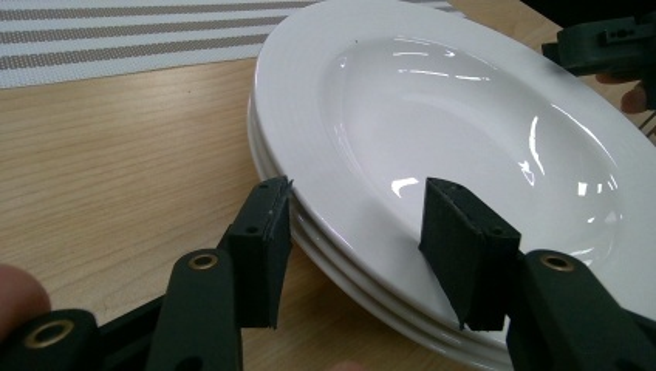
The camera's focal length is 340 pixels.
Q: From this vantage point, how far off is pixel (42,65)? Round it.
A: 17 centimetres.
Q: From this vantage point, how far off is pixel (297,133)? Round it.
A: 11 centimetres.
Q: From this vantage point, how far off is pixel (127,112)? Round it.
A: 17 centimetres.
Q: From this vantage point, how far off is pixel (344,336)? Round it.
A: 13 centimetres.
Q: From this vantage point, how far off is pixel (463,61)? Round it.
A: 21 centimetres.
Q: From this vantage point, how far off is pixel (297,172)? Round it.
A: 10 centimetres.
